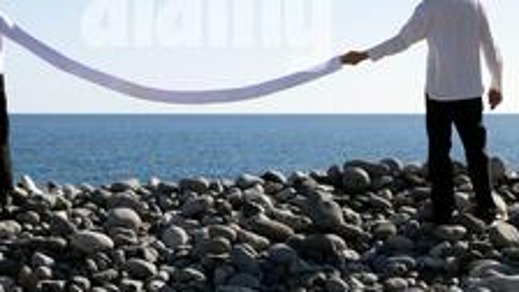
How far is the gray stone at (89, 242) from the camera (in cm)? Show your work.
Edges: (70, 240), (114, 245)
Real span: about 35.8 cm
Apparent span = sqrt((114 - 70)^2 + (245 - 240)^2) = 44 px
Focal length: about 1060 px
Depth = focal length * real span / apparent span = 1060 * 35.8 / 44 = 862.5 cm
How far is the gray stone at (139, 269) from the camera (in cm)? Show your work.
Edges: (124, 264), (156, 274)
Real span: about 26.1 cm
Apparent span = sqrt((156 - 124)^2 + (274 - 264)^2) = 34 px
Depth = focal length * real span / apparent span = 1060 * 26.1 / 34 = 813.7 cm
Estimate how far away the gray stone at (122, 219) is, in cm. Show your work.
Edges: (106, 216), (142, 220)
Real span: about 32.3 cm
Apparent span = sqrt((142 - 106)^2 + (220 - 216)^2) = 36 px
Depth = focal length * real span / apparent span = 1060 * 32.3 / 36 = 951.1 cm
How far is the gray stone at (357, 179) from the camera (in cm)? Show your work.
Edges: (340, 179), (371, 179)
Real span: about 30.9 cm
Apparent span = 371 - 340 = 31 px
Depth = focal length * real span / apparent span = 1060 * 30.9 / 31 = 1056.6 cm
